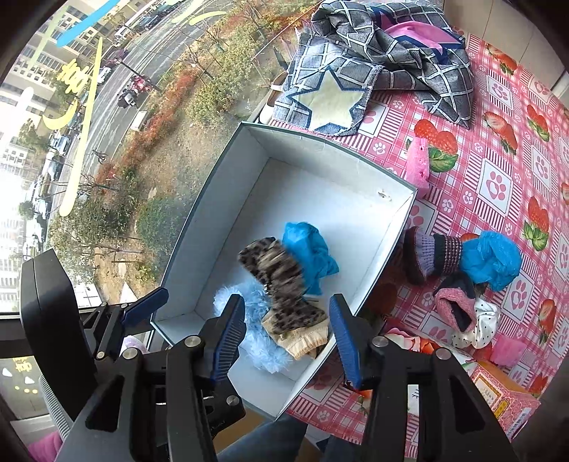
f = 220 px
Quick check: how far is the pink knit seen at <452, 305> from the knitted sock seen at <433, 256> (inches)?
2.4
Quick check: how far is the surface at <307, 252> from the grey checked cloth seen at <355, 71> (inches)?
10.6
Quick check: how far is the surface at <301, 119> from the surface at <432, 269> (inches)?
11.1
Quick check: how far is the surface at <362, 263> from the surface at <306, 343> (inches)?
4.8
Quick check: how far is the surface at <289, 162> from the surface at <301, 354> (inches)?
10.0
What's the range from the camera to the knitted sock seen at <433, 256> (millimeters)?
204
